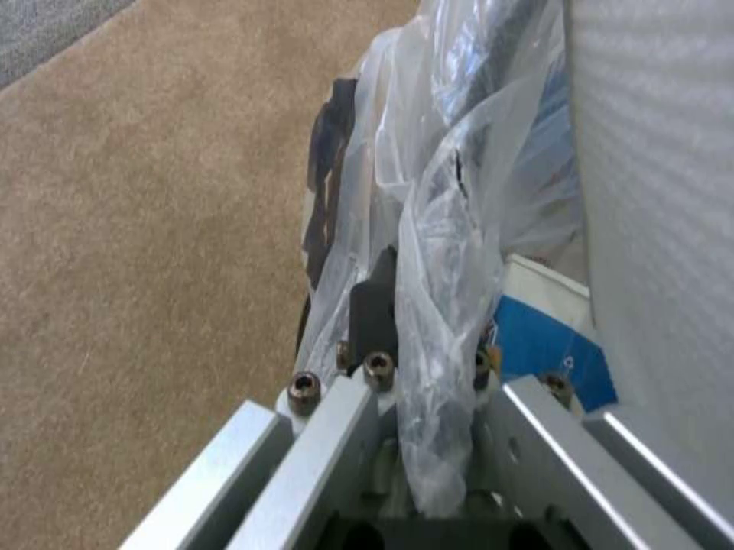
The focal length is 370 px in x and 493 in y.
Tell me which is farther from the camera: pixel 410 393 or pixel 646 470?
pixel 410 393

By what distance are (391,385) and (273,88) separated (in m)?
0.53

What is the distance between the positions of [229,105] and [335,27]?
0.26m

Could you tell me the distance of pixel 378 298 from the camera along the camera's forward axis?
124 millimetres

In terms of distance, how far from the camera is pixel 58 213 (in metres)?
0.38

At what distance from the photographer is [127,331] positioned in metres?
0.36

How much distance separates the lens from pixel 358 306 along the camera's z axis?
122 millimetres

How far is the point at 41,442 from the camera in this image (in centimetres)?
30.3

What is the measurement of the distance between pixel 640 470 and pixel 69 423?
1.295 feet

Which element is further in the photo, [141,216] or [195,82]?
[195,82]

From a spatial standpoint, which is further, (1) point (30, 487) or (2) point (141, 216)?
(2) point (141, 216)

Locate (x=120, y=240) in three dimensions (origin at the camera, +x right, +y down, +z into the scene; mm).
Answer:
(-260, -30, 390)

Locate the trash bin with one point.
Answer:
[459, 228]

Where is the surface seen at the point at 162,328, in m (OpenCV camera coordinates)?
(-0.203, 0.038, 0.368)

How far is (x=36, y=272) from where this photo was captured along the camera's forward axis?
1.156ft

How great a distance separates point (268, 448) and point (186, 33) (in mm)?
607

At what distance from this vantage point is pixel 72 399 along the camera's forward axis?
1.052 feet

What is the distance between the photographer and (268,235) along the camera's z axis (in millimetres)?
450
